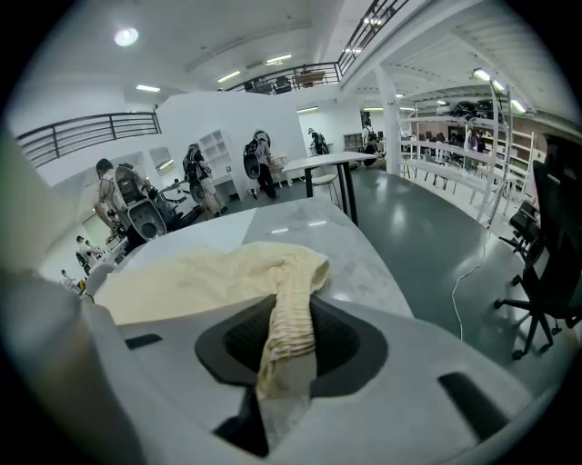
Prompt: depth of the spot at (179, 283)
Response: 22.7 centimetres

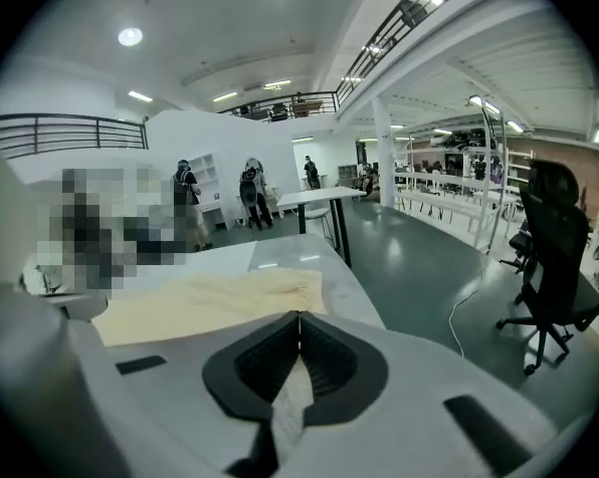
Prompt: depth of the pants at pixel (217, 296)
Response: 30.7 centimetres

